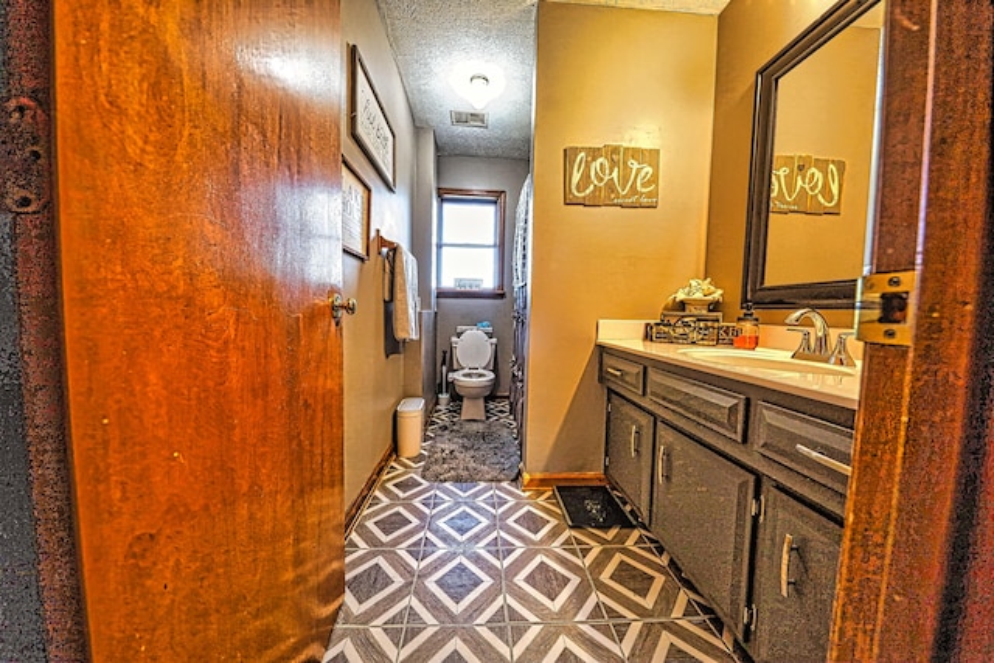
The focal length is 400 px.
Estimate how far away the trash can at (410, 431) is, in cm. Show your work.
Endpoints: (410, 397), (410, 459)
Physical size ≈ 40.6 cm
Apparent size = 459 − 397 = 62 px
Depth = focal length × physical size / apparent size = 400 × 40.6 / 62 = 261.9 cm
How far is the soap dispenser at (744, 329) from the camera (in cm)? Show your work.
Endpoints: (751, 303), (744, 349)
Physical size ≈ 20.6 cm
Apparent size = √((751 − 744)² + (349 − 303)²) = 47 px
Depth = focal length × physical size / apparent size = 400 × 20.6 / 47 = 175.3 cm
